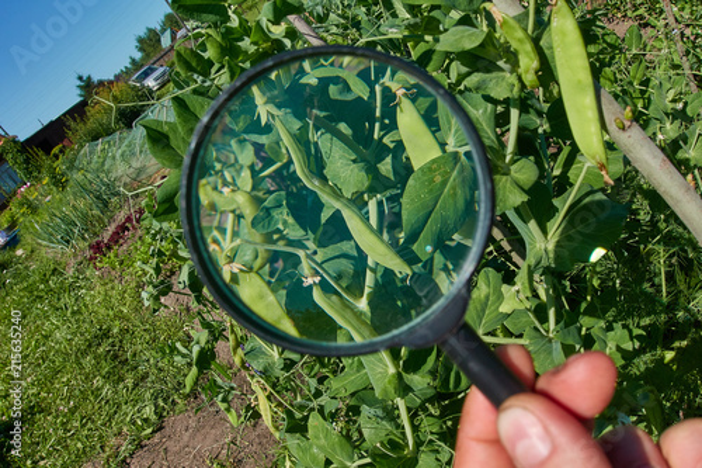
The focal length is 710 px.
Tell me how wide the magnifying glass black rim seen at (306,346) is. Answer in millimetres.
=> Maybe 93mm.
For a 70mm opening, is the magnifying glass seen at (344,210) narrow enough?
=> No
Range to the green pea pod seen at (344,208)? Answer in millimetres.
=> Roughly 251mm from the viewpoint.
